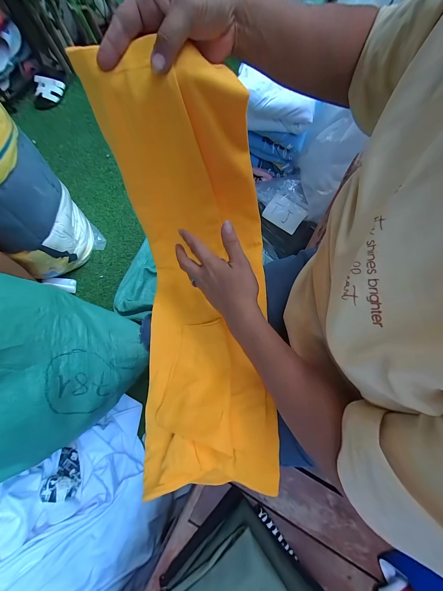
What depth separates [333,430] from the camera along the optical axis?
20.4cm

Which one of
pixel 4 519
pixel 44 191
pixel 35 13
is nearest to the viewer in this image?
pixel 4 519

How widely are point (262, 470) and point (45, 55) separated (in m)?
2.069

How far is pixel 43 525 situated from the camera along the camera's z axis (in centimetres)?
53.3

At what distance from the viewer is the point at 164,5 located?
0.670 feet

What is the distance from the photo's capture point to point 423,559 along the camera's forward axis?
147 mm

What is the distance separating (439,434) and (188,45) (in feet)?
1.166

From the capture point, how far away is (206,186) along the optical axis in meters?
0.353

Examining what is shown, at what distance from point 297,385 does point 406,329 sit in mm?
117

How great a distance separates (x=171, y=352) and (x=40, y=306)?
0.336 metres

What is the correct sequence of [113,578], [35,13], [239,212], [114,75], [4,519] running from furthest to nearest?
[35,13] > [113,578] > [4,519] > [239,212] > [114,75]

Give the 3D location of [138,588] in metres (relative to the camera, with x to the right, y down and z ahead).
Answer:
(-0.210, 0.746, 0.598)

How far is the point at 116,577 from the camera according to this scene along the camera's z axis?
0.561 metres

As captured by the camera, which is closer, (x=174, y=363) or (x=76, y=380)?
(x=174, y=363)

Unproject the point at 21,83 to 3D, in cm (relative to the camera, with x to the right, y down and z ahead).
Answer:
(-97.9, -103.7, 114.8)

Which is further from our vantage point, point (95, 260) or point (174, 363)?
point (95, 260)

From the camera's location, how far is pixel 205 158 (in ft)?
1.035

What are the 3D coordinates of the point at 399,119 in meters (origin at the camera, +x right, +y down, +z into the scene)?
(0.146, -0.144, 0.192)

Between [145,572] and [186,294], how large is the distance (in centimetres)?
76.6

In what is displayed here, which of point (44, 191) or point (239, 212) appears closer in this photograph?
point (239, 212)

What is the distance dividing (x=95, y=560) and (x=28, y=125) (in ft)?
5.486

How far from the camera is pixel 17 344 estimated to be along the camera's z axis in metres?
0.429

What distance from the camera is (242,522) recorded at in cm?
38.2
